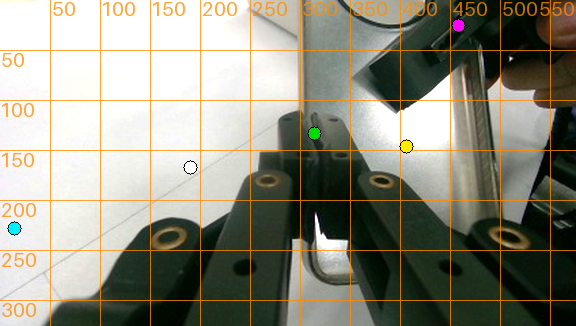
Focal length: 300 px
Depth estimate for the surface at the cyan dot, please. 168 millimetres.
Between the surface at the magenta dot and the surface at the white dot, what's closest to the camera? The surface at the magenta dot.
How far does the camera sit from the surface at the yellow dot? 140 millimetres.
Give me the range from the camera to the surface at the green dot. 105 millimetres.
